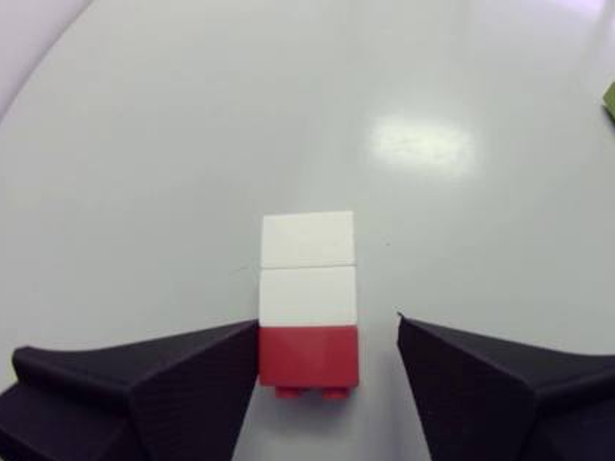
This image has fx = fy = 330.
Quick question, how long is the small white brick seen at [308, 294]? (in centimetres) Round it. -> 4 cm.
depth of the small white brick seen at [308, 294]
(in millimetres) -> 121 mm.
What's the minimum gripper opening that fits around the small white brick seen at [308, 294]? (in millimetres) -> 21 mm.
